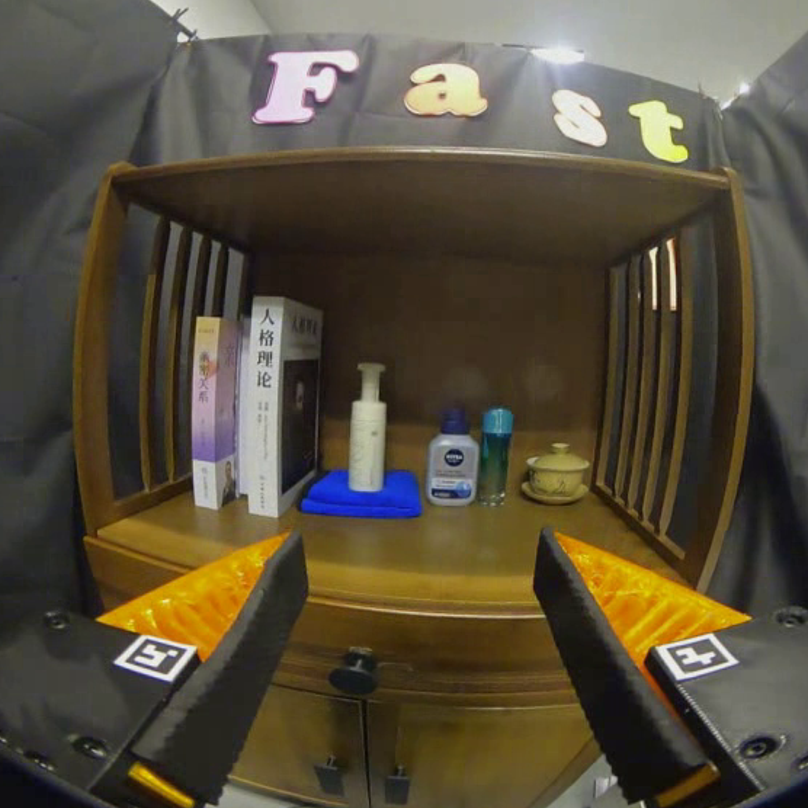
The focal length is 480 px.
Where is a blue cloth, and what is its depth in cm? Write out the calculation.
Location: (332, 497)
Opposite edges: (307, 492), (419, 495)
Span in the image = √((419 − 307)² + (495 − 492)²) = 112 px
Real span ≈ 12.9 cm
Distance from the camera = focal length × real span / span in the image = 480 × 12.9 / 112 = 55.3 cm
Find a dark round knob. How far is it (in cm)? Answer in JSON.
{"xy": [350, 676], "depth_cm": 26.8}
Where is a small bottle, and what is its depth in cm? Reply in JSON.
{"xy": [454, 446], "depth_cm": 55.3}
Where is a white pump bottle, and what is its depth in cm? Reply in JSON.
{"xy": [369, 410], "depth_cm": 56.8}
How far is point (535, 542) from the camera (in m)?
0.441
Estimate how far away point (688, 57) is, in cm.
176.3
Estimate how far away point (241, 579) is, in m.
0.110
